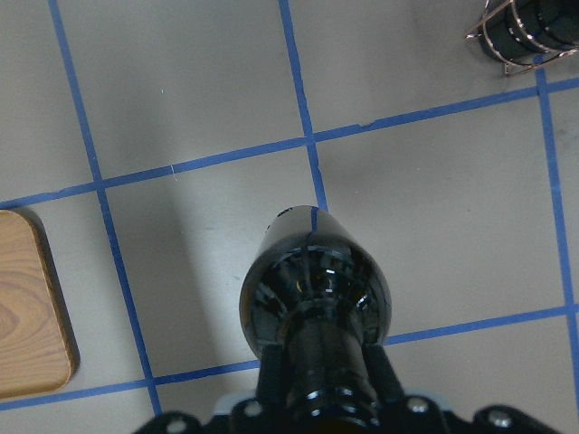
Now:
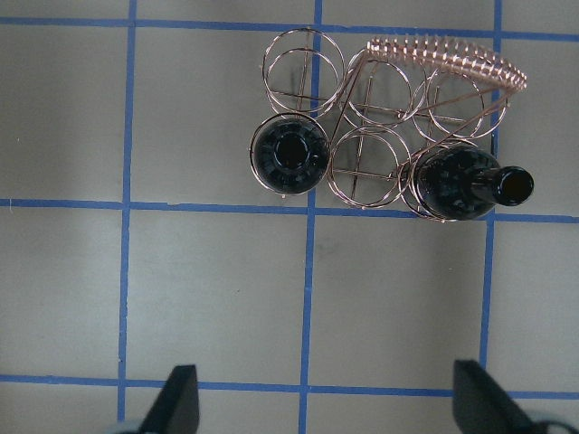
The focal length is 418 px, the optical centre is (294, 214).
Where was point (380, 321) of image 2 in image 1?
out of view
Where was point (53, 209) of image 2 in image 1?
[226, 164]
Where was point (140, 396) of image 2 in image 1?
hidden
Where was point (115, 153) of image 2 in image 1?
[283, 78]
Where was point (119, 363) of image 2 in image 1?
hidden
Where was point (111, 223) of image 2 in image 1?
[297, 163]
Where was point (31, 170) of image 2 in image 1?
[188, 124]
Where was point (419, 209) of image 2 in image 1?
out of view
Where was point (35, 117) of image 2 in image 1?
[178, 59]
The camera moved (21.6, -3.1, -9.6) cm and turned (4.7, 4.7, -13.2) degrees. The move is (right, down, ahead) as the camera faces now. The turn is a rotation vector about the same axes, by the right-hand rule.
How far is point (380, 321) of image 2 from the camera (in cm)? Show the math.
In image 1: out of view, so can't triangulate
Depth ≈ 55.6 cm
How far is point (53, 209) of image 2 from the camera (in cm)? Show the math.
In image 1: (226, 164)
Lens distortion: small
Without the rotation = (226, 164) rotated by (-4.7, -4.7, 13.2) degrees = (201, 179)
Parallax in x = 201 − 53 = 148 px
Pixels from centre = 201 − 294 = -93 px
Depth = (focal length × move right − pixels from centre × move ahead) / parallax = (418 × 21.6 − (-93) × (-9.6)) / 148 = (9028.8 − 892.8) / 148 = 8136 / 148 = 55.0 cm
